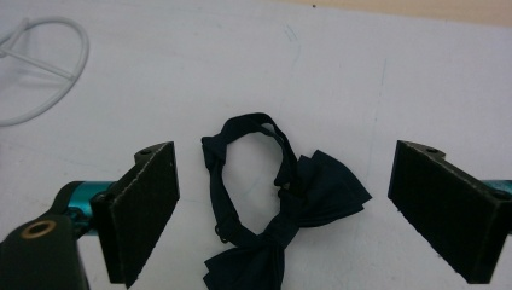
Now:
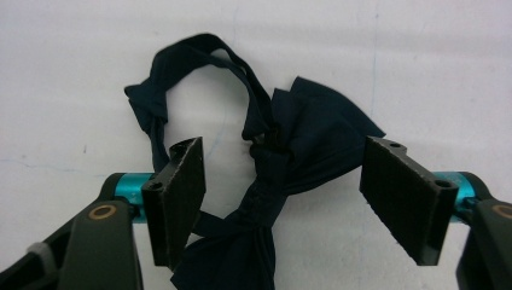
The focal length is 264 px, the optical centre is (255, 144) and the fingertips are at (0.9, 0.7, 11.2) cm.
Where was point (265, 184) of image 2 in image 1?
[285, 216]
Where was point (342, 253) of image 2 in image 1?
[333, 281]
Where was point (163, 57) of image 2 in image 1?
[231, 122]
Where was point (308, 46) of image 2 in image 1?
[327, 131]
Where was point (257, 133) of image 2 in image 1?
[285, 182]
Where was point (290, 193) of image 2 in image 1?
[301, 226]
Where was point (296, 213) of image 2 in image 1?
[303, 244]
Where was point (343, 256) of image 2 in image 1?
[334, 284]
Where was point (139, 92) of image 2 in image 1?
[211, 141]
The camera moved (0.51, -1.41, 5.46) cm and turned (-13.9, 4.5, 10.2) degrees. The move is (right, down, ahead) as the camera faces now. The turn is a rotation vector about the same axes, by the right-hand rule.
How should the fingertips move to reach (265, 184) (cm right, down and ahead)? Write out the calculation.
In image 1: (285, 216)
Lens distortion: small
Without the rotation = (285, 216) rotated by (13.9, -4.5, -10.2) degrees = (270, 146)
Disparity in y = 146 - 184 = -38 px
Pixels from centre = 146 - 144 = 2 px
Depth = (focal length * move down - pixels from centre * move ahead) / disparity = (264 * (-1.41) - 2 * 5.46) / (-38) = (-372.24 - 10.92) / (-38) = -383.16 / (-38) = 10.1 cm
Right of the camera = (x - centre x) * depth / focal length = (265 - 255) * 10.1 / 264 = 0.4 cm
Down from the camera = (y - centre y) * depth / focal length = (184 - 144) * 10.1 / 264 = 1.5 cm
From the fingertips = (right, down, depth) - fingertips = (0.4, 1.5, 10.1) - (0.9, 0.7, 11.2) = (-0.5, 0.8, -1.1) cm
Is that point where the fingertips would close? yes
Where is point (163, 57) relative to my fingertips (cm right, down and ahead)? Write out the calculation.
In image 1: (231, 122)
Lens distortion: small
Without the rotation = (231, 122) rotated by (13.9, -4.5, -10.2) degrees = (198, 61)
Disparity in x = 198 - 163 = 35 px
Pixels from centre = 198 - 255 = -57 px
Depth = (focal length * move right - pixels from centre * move ahead) / disparity = (264 * 0.51 - (-57) * 5.46) / 35 = (134.64 - (-311.22)) / 35 = 445.86 / 35 = 12.7 cm
Right of the camera = (x - centre x) * depth / focal length = (163 - 255) * 12.7 / 264 = -4.4 cm
Down from the camera = (y - centre y) * depth / focal length = (57 - 144) * 12.7 / 264 = -4.2 cm
From the fingertips = (right, down, depth) - fingertips = (-4.4, -4.2, 12.7) - (0.9, 0.7, 11.2) = (-5.3, -4.9, 1.5) cm
Is that point where the fingertips would close? no
